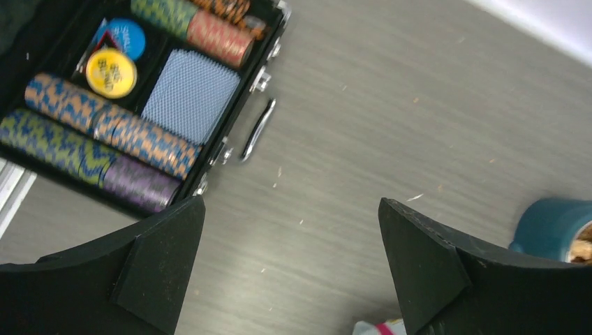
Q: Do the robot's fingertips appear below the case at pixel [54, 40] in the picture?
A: Yes.
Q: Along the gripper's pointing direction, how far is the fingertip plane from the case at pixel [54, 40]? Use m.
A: 0.223 metres.
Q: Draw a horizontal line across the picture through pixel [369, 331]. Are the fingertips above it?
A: Yes.
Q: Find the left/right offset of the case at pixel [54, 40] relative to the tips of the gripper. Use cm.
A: Left by 24.9 centimetres.
